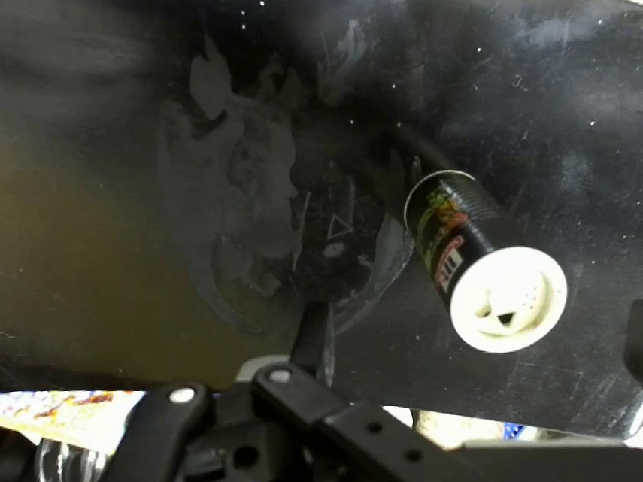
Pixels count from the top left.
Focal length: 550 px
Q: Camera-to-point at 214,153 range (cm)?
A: 23.4
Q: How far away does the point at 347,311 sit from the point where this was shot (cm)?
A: 27.5
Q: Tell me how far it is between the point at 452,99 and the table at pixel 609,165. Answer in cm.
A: 8.7
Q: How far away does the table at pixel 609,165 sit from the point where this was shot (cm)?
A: 25.2
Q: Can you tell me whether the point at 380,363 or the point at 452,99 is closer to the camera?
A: point at 452,99
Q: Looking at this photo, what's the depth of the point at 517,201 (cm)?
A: 25.7
